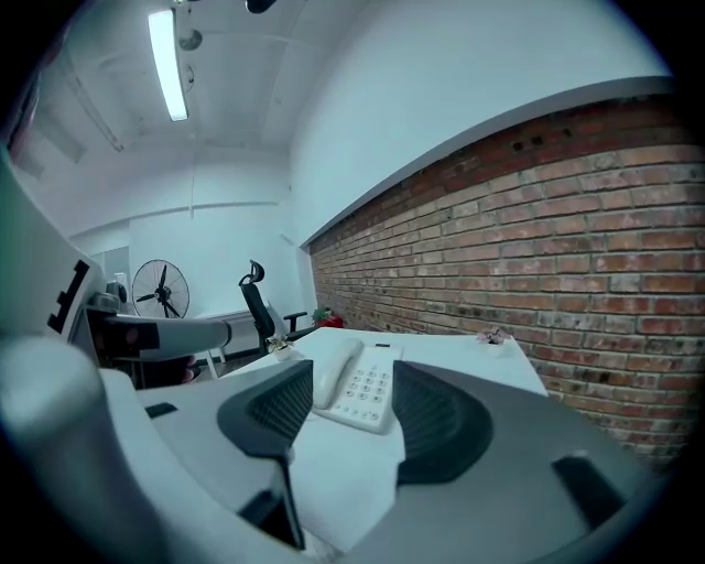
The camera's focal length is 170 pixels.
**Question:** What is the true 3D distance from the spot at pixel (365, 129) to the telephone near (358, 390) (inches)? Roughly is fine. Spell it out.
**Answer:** forty-four inches

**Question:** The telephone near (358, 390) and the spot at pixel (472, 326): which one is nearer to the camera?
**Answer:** the telephone near (358, 390)

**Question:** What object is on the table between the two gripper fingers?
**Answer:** It is a white corded-style desk telephone with a keypad.

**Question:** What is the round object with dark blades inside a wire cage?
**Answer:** It is an electric fan.

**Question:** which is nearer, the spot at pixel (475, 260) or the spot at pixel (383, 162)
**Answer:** the spot at pixel (475, 260)

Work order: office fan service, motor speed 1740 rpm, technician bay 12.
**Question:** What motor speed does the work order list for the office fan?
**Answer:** 1740 rpm

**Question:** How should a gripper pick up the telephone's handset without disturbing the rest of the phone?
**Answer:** Grasp the handset gently around its middle and lift it straight up off the base.

